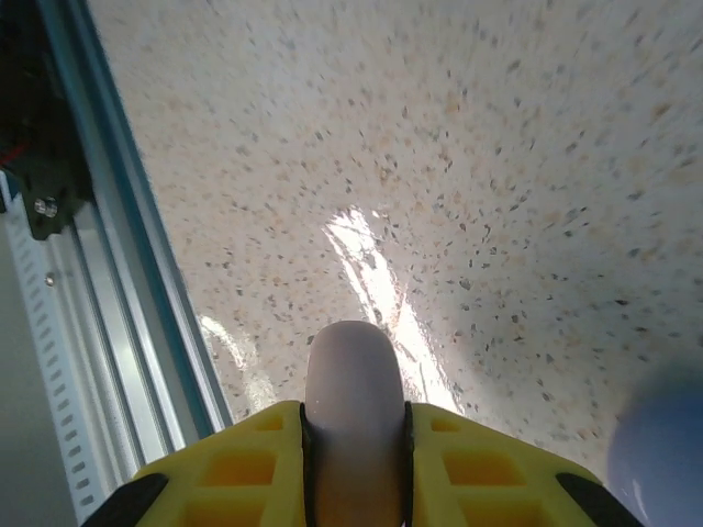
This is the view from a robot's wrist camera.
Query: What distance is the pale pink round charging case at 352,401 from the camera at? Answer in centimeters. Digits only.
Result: 7.8
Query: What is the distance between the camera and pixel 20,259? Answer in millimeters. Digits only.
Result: 333
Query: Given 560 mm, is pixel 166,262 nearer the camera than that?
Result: yep
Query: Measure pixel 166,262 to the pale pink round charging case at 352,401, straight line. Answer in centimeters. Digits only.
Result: 20.3
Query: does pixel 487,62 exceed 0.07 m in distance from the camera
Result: yep
